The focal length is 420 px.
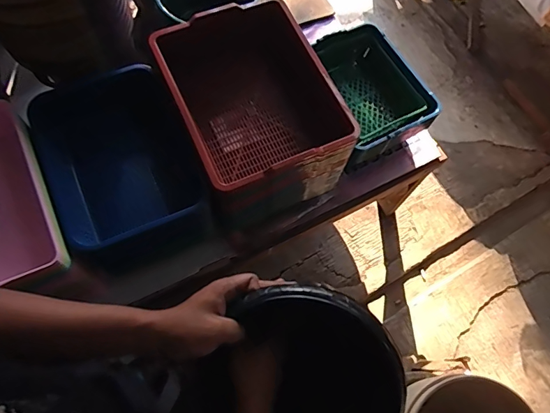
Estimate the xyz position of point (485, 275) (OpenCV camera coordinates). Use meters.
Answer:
(0.750, 0.248, 1.508)

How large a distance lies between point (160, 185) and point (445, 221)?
1117mm

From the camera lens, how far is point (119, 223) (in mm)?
839

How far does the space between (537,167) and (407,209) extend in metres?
0.57

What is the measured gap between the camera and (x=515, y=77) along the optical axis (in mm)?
1781

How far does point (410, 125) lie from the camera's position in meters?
1.02

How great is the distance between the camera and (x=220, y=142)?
88.3 cm

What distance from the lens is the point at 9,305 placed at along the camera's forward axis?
42.7cm

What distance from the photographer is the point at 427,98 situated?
43.80 inches

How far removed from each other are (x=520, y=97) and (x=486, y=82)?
0.483ft

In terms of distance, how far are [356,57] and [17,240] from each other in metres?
0.95

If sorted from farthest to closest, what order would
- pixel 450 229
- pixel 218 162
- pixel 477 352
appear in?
pixel 450 229 → pixel 477 352 → pixel 218 162

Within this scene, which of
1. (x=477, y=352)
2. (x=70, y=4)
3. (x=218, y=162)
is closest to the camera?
(x=70, y=4)

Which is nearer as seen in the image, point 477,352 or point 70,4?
point 70,4

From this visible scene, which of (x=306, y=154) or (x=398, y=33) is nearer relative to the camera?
(x=306, y=154)

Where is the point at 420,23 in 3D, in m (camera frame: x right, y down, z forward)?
(0.646, -0.813, 1.877)

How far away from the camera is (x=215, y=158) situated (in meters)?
0.87

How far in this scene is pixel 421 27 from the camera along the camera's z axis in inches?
73.62

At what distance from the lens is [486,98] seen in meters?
1.75

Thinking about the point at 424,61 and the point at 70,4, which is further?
the point at 424,61

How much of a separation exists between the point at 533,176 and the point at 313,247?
3.018 ft

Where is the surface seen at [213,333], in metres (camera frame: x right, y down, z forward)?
(-0.063, 0.131, 0.436)

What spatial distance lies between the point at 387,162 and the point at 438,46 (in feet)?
3.23
